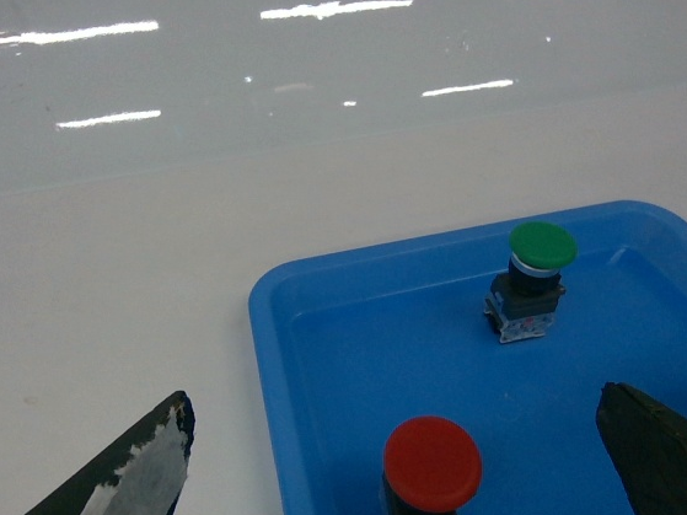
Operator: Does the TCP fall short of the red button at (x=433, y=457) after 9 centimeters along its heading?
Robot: nope
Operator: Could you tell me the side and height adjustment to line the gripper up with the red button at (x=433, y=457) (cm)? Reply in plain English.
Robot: 2 centimeters to the right and 8 centimeters down in the gripper's own frame.
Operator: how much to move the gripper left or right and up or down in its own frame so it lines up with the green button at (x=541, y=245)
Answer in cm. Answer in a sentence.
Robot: Move the gripper 9 centimeters to the right and 5 centimeters down.
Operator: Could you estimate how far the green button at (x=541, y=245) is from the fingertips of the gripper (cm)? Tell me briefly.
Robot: It measures 21 centimeters.
